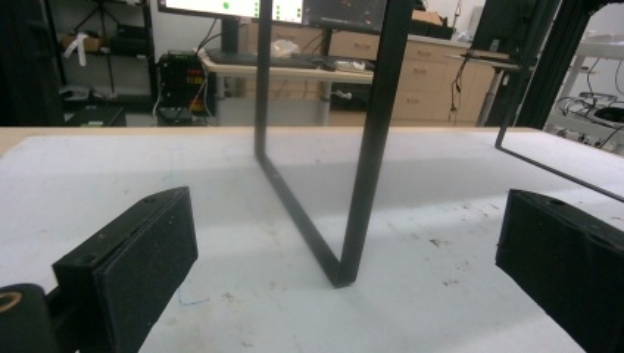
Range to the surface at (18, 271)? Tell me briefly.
The surface at (18, 271) is at a depth of 16.4 centimeters.
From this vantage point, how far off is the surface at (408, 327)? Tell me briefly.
The camera sees the surface at (408, 327) at a depth of 15.9 centimeters.
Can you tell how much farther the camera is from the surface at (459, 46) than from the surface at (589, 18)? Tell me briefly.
The difference in camera distance, the surface at (459, 46) minus the surface at (589, 18), is 167.5 centimeters.
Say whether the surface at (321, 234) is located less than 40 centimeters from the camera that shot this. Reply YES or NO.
YES.
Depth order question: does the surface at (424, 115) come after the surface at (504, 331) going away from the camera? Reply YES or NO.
YES.
